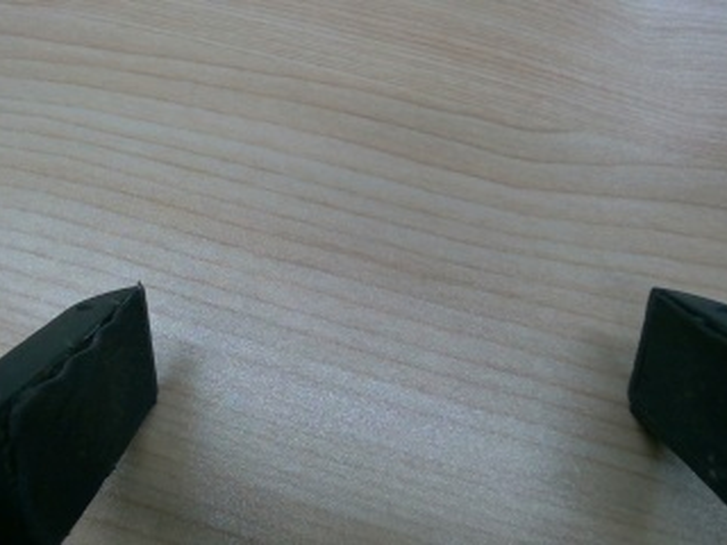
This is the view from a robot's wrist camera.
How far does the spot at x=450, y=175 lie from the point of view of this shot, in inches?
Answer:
4.8 in.
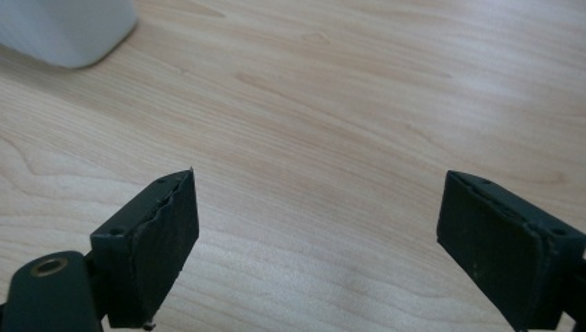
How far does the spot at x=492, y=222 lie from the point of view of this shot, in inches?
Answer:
2.8 in.
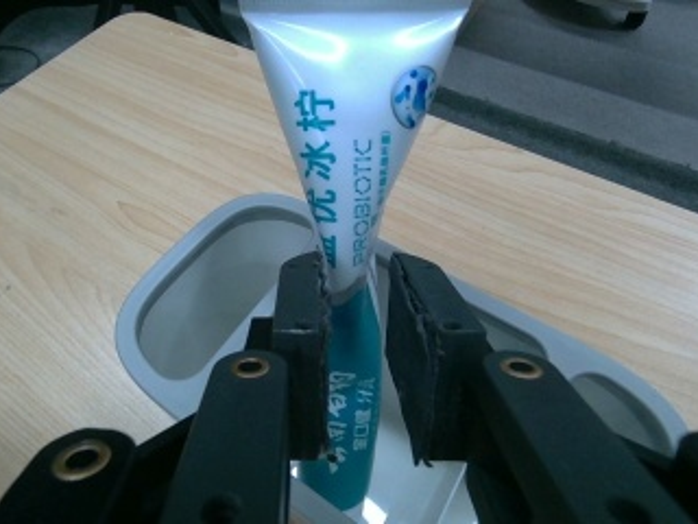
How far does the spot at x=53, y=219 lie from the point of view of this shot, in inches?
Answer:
11.2 in.
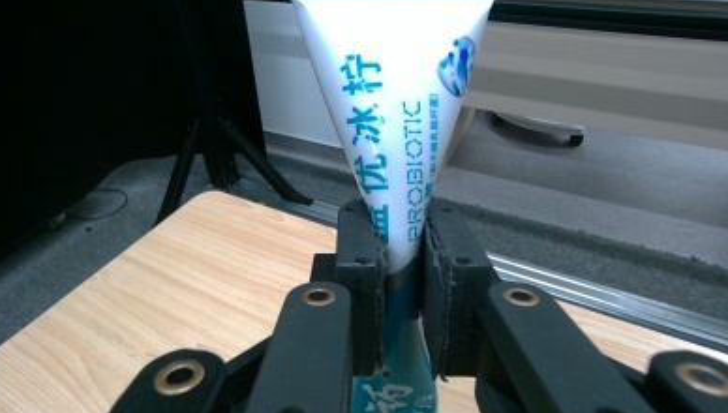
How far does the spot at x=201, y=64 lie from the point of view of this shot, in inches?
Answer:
46.4 in.
